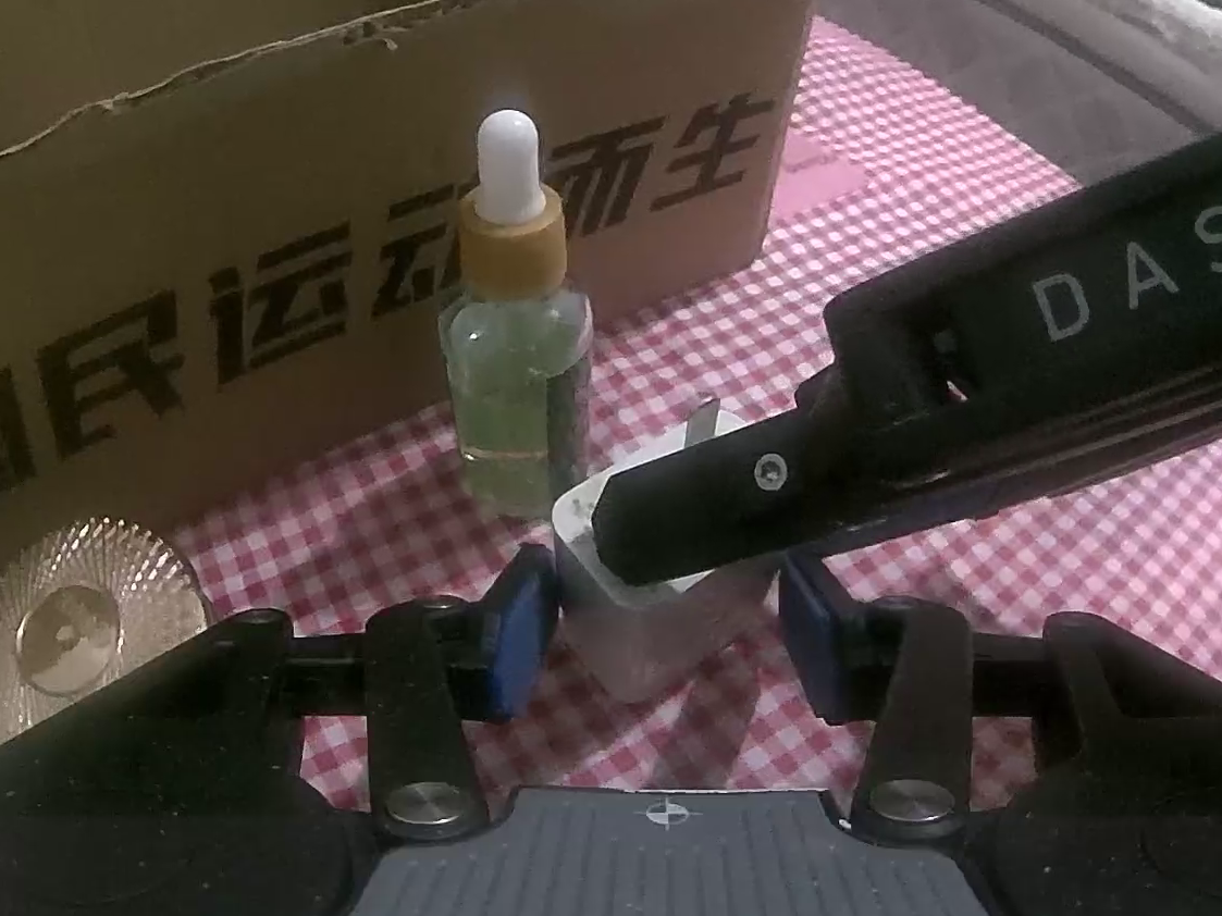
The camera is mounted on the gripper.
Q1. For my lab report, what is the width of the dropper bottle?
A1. About 3.0 centimeters

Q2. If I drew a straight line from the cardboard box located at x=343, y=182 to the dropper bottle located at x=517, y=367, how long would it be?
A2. About 5.0 centimeters

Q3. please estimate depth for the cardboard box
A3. About 14.5 centimeters

